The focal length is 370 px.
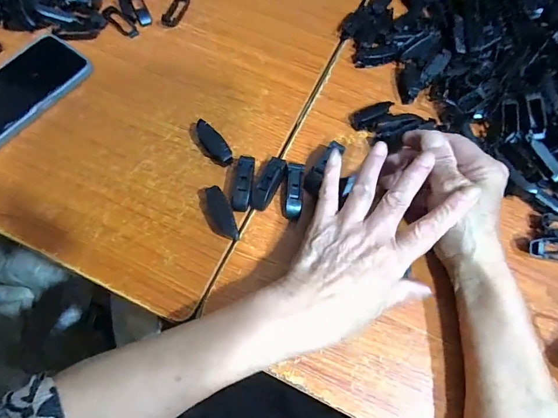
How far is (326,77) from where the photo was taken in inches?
16.81

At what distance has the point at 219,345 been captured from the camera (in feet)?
0.84

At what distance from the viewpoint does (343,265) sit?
27.8cm

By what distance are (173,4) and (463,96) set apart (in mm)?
360

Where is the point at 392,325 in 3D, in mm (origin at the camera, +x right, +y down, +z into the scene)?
(97, 101, 321)

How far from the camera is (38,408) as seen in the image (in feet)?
0.76

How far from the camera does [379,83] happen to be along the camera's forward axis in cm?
42.7

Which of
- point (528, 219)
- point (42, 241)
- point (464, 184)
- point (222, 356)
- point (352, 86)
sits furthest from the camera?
point (352, 86)

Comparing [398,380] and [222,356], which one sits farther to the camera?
[398,380]

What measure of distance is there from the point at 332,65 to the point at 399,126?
112 mm

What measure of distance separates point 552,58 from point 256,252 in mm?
375

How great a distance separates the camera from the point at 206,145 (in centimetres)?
36.9

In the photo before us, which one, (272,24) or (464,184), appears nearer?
(464,184)

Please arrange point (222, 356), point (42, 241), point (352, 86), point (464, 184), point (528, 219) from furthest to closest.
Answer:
point (352, 86), point (528, 219), point (42, 241), point (464, 184), point (222, 356)

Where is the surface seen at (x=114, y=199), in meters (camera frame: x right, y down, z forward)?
(-0.160, -0.009, 0.348)

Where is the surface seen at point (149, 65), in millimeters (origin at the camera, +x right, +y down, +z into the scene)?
(-149, -165, 415)

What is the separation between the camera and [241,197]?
0.34 m

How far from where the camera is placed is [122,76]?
1.339 feet

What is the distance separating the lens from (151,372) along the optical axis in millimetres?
247

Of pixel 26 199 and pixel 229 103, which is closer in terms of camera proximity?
pixel 26 199

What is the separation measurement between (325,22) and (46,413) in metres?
0.49

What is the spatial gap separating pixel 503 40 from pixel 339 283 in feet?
1.17

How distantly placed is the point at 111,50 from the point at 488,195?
16.56 inches
